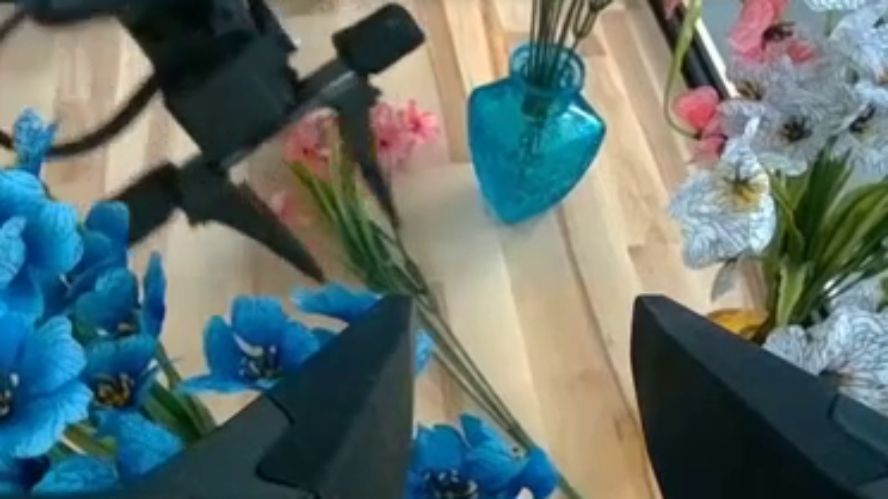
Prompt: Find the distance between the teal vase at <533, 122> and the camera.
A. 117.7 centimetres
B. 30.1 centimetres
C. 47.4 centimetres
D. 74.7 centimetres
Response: C

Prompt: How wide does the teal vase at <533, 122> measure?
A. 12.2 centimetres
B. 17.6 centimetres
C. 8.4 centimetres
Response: C

